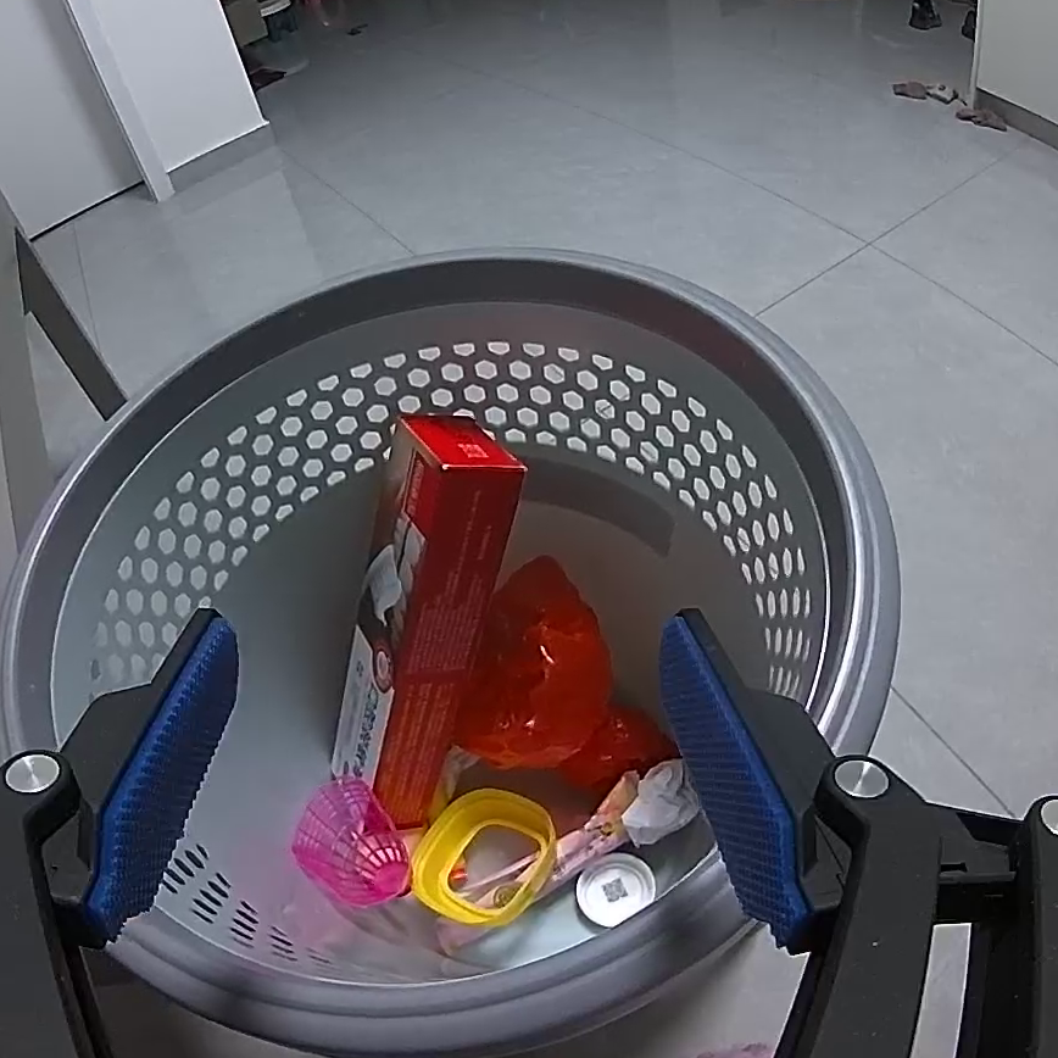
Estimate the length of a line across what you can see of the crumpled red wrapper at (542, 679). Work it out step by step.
Real size ~ 9.0 cm
Edge pixels: (518, 769), (571, 580)
Size in pixels = sqrt((571 - 518)**2 + (769 - 580)**2) = 196 px
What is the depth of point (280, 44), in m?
3.295
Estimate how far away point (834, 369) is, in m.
1.147
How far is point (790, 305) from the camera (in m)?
1.275
